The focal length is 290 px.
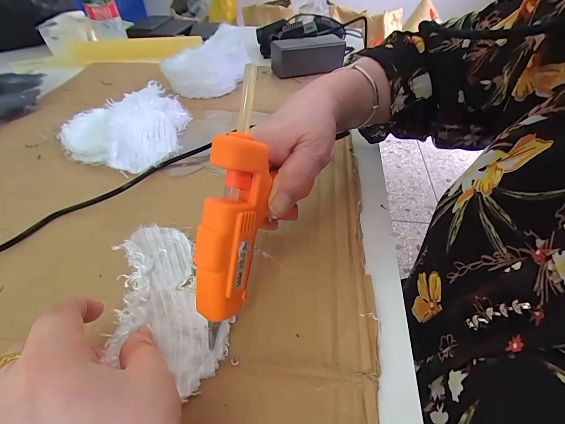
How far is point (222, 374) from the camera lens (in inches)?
7.10

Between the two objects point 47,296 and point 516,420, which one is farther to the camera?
point 47,296

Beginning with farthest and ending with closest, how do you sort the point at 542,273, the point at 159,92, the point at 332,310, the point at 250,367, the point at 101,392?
the point at 159,92 → the point at 332,310 → the point at 250,367 → the point at 542,273 → the point at 101,392

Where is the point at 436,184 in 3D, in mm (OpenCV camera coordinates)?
(851, -151, 1583)

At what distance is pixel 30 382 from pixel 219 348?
0.322 ft

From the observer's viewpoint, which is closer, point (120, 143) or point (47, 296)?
point (47, 296)

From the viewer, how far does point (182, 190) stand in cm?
31.5

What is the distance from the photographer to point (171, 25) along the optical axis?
840 millimetres

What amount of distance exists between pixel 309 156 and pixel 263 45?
22.85 inches

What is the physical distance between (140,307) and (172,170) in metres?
0.182

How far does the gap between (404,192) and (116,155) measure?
144.9 centimetres

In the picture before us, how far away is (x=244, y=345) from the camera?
19.2 cm

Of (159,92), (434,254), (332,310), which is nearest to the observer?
(332,310)

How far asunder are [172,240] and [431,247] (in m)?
0.221

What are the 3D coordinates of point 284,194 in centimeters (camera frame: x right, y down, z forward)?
(0.2, -1.1, 18.5)

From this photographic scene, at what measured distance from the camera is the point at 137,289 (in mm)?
214

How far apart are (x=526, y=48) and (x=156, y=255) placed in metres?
0.320

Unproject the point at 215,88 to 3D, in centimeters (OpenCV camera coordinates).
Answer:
(-10.9, -20.2, 47.0)

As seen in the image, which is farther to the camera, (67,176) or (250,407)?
(67,176)

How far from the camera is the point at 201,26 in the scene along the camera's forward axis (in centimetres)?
76.9

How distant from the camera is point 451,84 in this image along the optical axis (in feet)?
0.888

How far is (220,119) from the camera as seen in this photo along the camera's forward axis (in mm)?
415

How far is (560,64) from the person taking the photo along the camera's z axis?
18.8 cm
